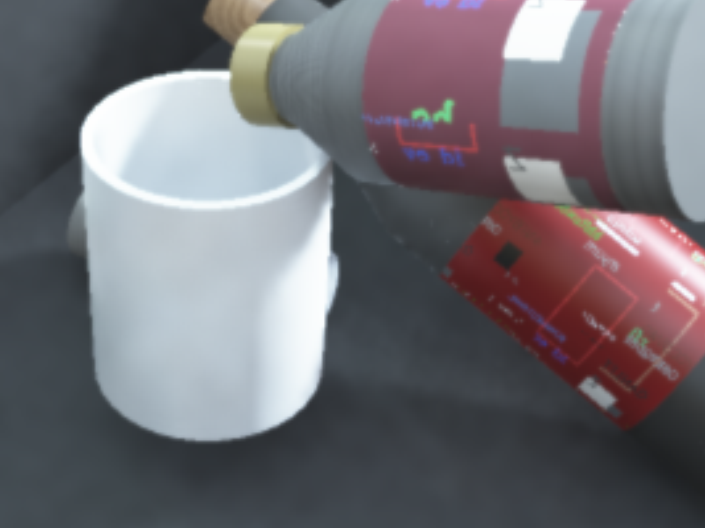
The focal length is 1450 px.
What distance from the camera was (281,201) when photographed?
0.392m

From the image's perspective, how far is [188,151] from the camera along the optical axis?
454 millimetres

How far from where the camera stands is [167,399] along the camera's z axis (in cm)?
42.7

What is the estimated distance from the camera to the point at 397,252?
0.570 metres
